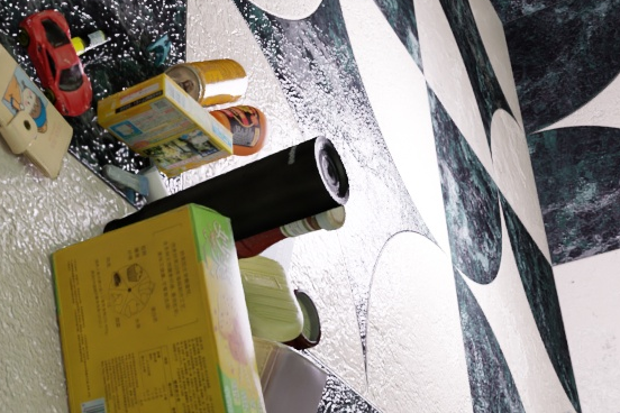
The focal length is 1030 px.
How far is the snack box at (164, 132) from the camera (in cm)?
111.0
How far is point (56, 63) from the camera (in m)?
0.987
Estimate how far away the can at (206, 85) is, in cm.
126.2
